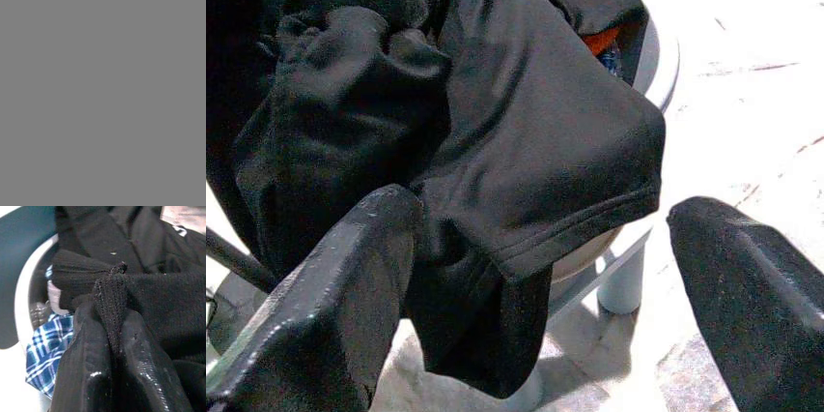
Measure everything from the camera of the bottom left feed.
range to pixel (172, 299): 0.092 m.
closer to camera (pixel (66, 324) vs pixel (169, 229)): Pixel (66, 324).
lens-to-blue checked cloth located at (46, 342) distance: 0.167 m.
pixel (117, 304) camera depth: 0.069 m.
the blue checked cloth located at (46, 342) → pixel (172, 299) length: 0.114 m.
